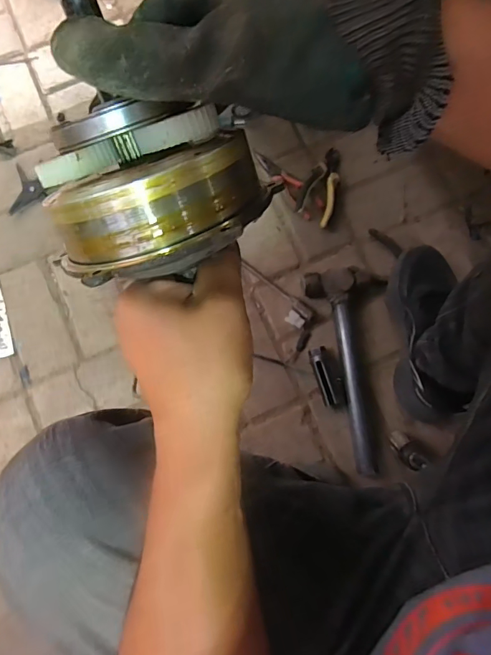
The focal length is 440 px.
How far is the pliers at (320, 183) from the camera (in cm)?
75.3
